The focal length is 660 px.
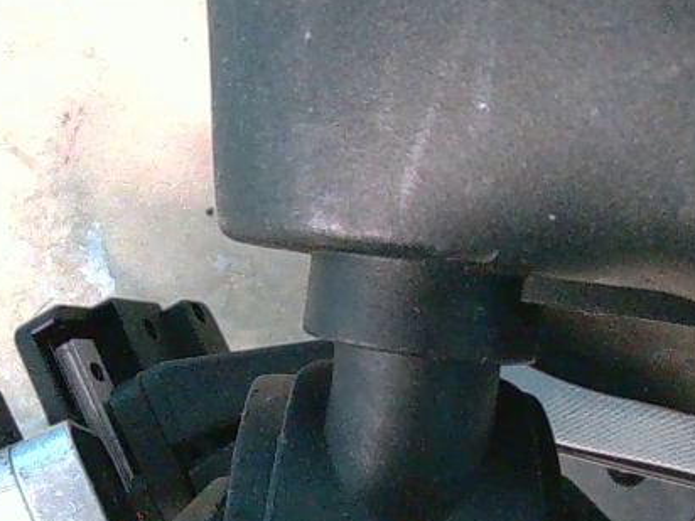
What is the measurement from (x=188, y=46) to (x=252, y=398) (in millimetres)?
251

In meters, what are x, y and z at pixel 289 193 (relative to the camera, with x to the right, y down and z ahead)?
(-0.006, -0.006, 0.065)

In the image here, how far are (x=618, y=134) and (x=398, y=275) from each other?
0.027m

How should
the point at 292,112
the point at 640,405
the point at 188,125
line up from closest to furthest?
the point at 292,112, the point at 640,405, the point at 188,125

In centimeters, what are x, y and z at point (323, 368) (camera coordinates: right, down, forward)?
(-0.3, 1.5, 9.3)

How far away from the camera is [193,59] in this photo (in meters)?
0.306

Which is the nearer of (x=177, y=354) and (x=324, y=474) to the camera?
(x=324, y=474)

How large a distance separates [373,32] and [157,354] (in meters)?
0.166

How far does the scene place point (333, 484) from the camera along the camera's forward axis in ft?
0.263

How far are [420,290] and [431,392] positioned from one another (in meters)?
0.012

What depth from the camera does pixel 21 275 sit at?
335mm

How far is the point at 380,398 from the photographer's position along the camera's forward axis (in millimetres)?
76

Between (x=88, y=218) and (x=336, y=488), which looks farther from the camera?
(x=88, y=218)

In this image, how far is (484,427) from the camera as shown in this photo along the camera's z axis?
0.079m

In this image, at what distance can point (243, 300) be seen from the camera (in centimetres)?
29.2

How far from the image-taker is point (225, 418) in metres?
0.165

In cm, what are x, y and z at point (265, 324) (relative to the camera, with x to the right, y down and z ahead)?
(-3.5, 2.8, 28.7)

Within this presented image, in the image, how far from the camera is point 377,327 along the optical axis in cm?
7.3

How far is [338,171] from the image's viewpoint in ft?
0.204

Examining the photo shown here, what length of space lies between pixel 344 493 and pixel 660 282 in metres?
0.044

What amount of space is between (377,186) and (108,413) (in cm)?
13.6

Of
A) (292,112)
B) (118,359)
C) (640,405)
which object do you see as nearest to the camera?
(292,112)
